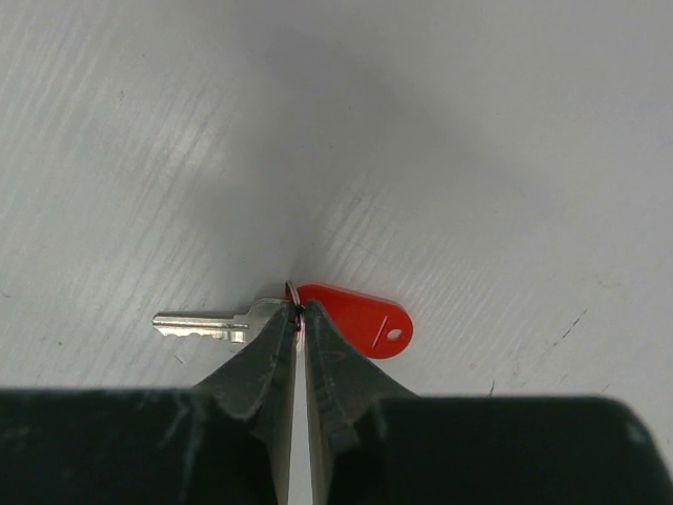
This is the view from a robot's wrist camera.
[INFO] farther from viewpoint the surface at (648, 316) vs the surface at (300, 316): surface at (648, 316)
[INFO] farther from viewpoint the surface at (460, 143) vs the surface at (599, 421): surface at (460, 143)
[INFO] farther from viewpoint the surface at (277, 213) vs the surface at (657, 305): surface at (657, 305)
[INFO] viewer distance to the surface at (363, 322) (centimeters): 16
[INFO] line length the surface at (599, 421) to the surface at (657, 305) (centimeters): 19
